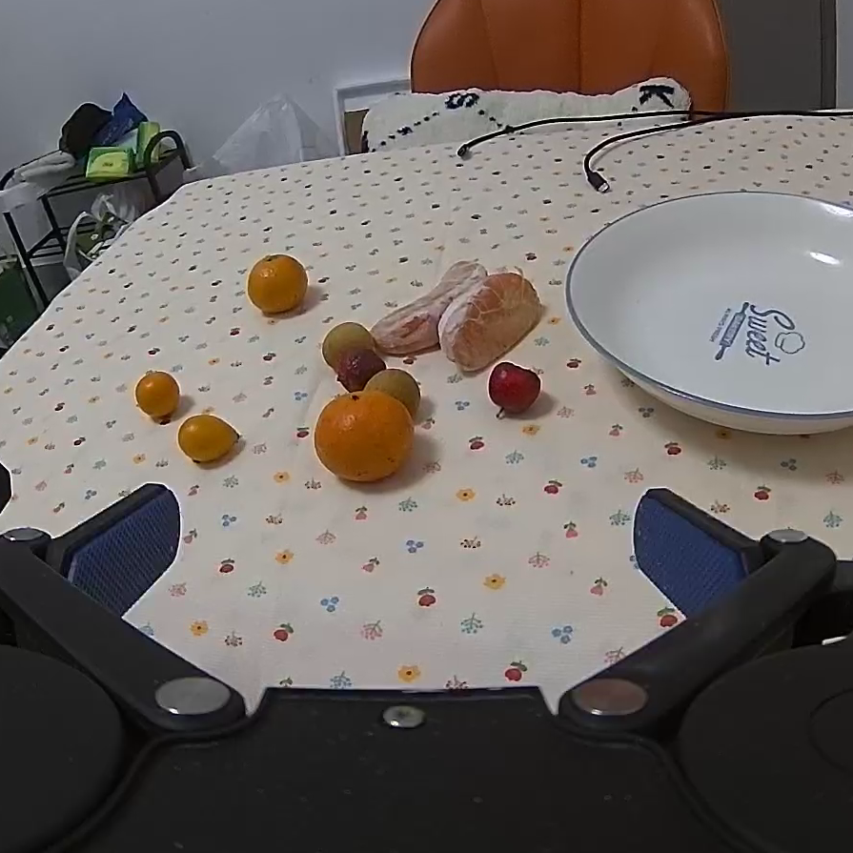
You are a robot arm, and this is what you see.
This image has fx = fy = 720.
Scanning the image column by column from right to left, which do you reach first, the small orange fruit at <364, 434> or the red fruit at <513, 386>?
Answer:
The red fruit.
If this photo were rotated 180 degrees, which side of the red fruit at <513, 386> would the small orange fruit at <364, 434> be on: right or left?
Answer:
Right.
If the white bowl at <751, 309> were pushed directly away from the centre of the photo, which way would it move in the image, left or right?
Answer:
Right.
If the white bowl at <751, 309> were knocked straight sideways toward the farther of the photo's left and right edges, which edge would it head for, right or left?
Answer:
Left.
